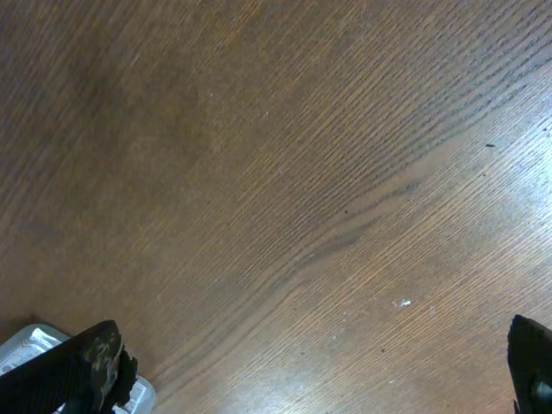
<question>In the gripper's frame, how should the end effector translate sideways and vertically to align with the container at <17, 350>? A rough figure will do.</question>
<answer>Left: 19cm and down: 12cm.</answer>
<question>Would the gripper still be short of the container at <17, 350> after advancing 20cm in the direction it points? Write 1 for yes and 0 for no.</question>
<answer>0</answer>
